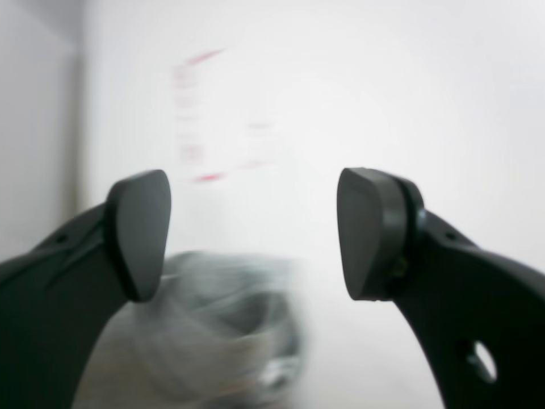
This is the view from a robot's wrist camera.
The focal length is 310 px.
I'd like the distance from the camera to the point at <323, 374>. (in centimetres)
22.7 cm.
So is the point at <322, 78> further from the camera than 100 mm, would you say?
Yes.
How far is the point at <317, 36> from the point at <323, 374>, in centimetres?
29.3 cm.
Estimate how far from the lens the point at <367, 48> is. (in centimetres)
27.4 cm.
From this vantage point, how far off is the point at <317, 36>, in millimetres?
296 mm.
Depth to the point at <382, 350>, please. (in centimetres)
21.5 cm.
